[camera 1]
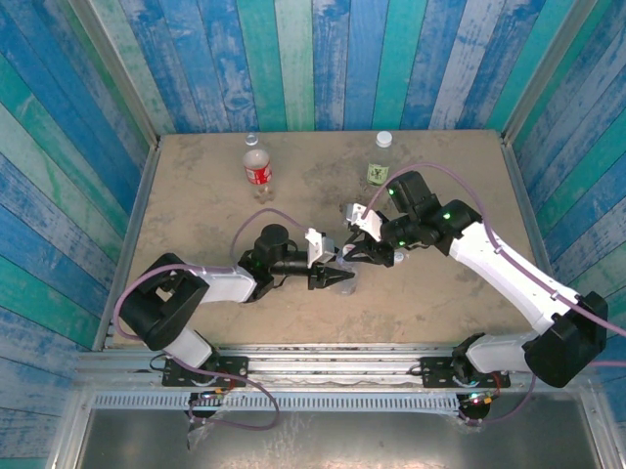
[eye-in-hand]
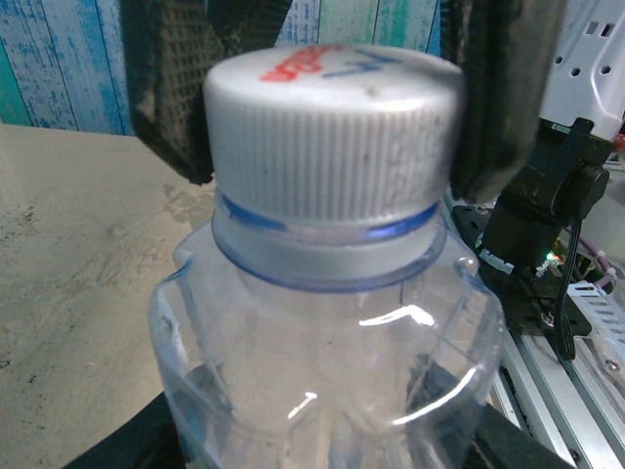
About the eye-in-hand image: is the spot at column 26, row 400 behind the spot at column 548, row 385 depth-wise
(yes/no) no
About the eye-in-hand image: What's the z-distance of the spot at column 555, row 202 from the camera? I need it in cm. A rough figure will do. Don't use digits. thirty centimetres
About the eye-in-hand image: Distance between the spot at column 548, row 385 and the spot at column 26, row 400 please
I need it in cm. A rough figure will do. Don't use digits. thirty-five centimetres
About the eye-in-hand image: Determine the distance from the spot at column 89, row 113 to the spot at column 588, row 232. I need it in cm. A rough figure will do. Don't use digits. seventy-seven centimetres
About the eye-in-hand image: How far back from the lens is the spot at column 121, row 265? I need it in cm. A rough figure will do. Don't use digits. thirty-four centimetres
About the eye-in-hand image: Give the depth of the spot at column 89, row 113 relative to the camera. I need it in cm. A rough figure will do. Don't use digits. sixty-four centimetres
